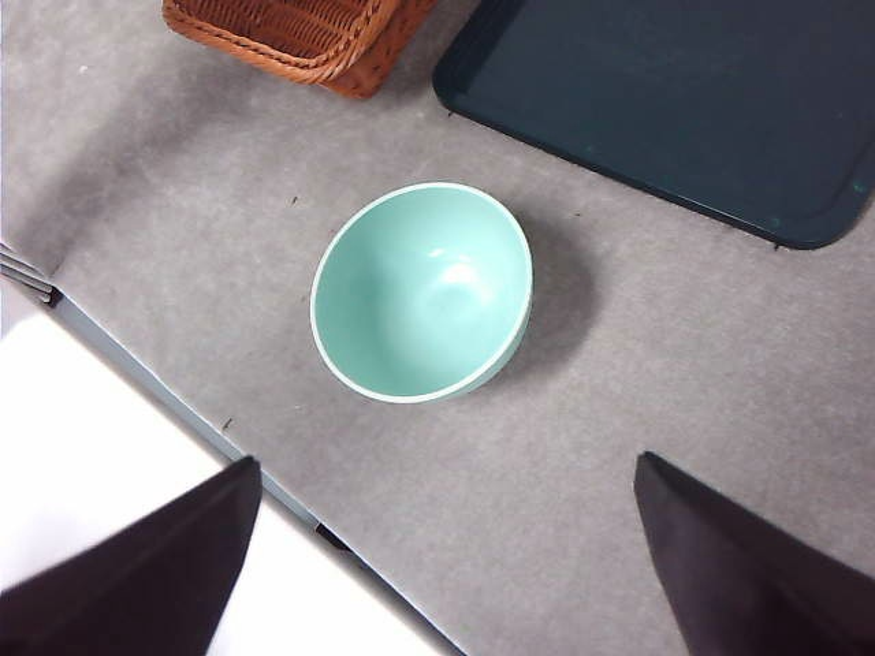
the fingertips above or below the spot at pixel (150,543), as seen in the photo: above
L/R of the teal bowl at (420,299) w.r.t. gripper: left
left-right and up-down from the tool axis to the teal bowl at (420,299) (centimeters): left 1.7 and down 4.6
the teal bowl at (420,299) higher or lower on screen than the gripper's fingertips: higher
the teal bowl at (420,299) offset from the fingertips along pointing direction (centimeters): 24.2
